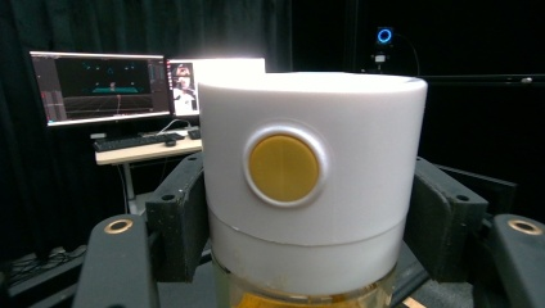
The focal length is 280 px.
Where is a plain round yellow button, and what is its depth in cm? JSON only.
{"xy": [284, 168], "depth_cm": 6.0}
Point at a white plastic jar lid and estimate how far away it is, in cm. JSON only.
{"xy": [312, 176], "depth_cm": 5.9}
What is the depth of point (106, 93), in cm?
171.3
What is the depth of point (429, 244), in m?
0.075
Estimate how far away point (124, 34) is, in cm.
196.0
